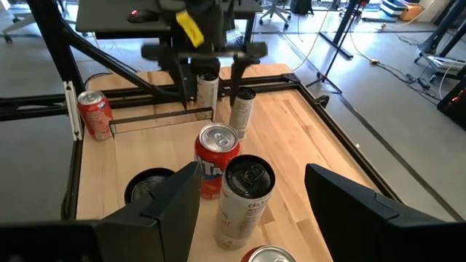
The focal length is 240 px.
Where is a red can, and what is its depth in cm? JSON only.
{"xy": [215, 145], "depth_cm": 32.0}
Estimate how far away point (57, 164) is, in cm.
149.8
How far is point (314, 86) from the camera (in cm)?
261.2
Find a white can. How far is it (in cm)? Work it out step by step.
Position in the image: (207, 78)
Opposite edges: (196, 95), (217, 96)
Size in the image = √((217 − 196)² + (96 − 95)²) = 21 px
Actual size ≈ 5.7 cm
Distance = focal length × actual size ÷ size in the image = 240 × 5.7 ÷ 21 = 65.1 cm
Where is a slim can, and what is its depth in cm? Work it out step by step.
Position in the image: (248, 180)
Opposite edges: (220, 195), (263, 209)
Size in the image = √((263 − 220)² + (209 − 195)²) = 45 px
Actual size ≈ 5.0 cm
Distance = focal length × actual size ÷ size in the image = 240 × 5.0 ÷ 45 = 26.7 cm
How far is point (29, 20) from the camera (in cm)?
235.8
